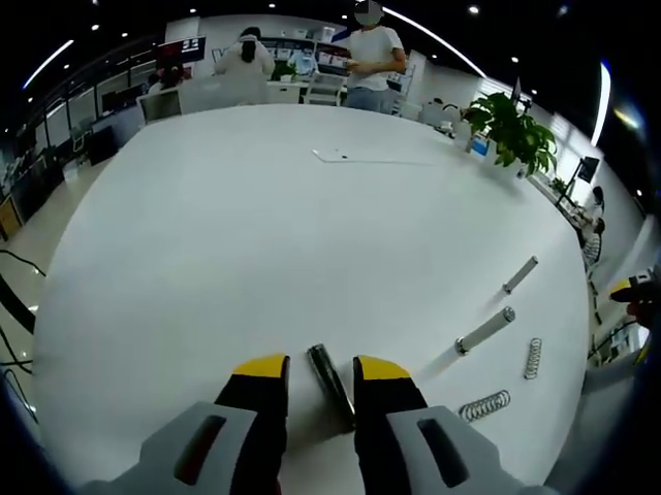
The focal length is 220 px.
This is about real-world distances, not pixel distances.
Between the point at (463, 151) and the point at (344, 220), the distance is 866 millimetres.
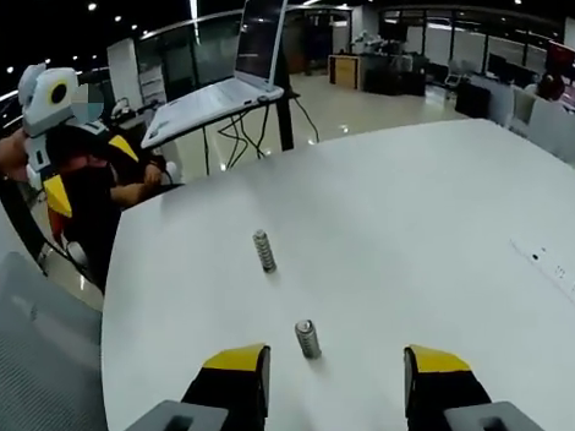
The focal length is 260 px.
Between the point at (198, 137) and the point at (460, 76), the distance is 4639 millimetres.
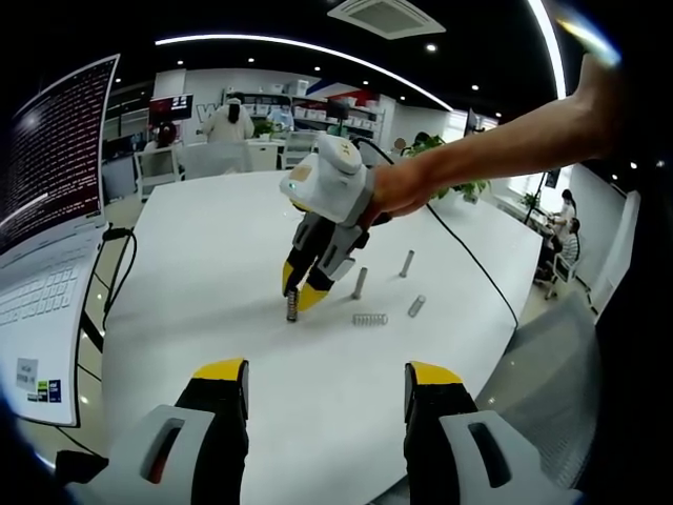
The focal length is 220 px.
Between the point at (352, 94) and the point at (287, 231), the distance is 6781 millimetres.
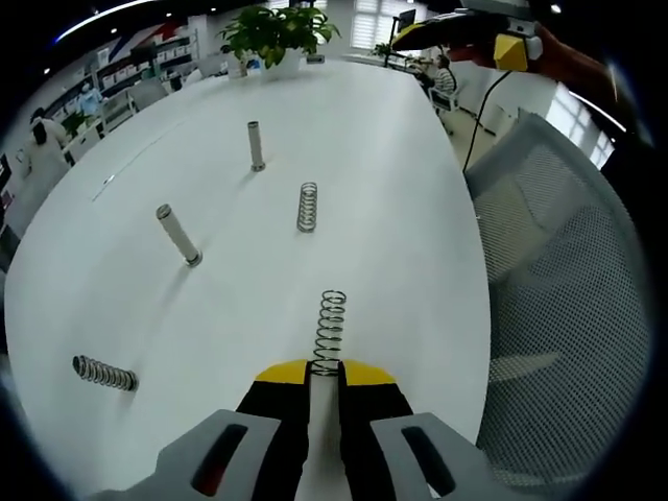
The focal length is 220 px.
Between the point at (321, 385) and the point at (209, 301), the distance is 97 millimetres.
